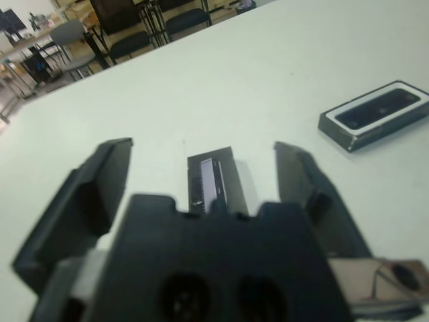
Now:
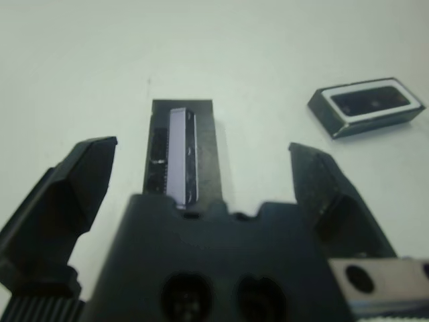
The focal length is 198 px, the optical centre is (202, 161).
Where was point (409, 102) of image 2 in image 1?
[419, 99]
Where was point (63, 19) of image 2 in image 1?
[119, 114]
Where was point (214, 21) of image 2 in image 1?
[225, 82]
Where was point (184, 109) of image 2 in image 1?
[210, 159]
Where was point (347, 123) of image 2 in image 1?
[355, 136]
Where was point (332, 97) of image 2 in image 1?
[336, 116]
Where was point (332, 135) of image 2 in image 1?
[348, 149]
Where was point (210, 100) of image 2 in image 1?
[229, 147]
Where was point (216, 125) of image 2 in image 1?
[240, 164]
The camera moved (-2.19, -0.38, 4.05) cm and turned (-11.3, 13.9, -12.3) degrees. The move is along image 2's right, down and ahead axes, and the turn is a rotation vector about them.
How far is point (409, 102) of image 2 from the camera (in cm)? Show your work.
Match in image 1: (419, 99)
Lens distortion: too large to triangulate
Depth ≈ 18.8 cm
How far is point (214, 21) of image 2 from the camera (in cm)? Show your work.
Match in image 1: (225, 82)
Lens distortion: small
Corrected for the turn = (225, 82) rotated by (11.3, -13.9, 12.3) degrees = (199, 36)
Shift in x = 199 − 214 = -15 px
Pixels from centre = 199 − 202 = -3 px
Depth = (focal length × move right − pixels from centre × move ahead) ÷ shift = (198 × (-2.19) − (-3) × 4.05) ÷ (-15) = (-433.62 − (-12.15)) ÷ (-15) = -421.47 ÷ (-15) = 28.1 cm
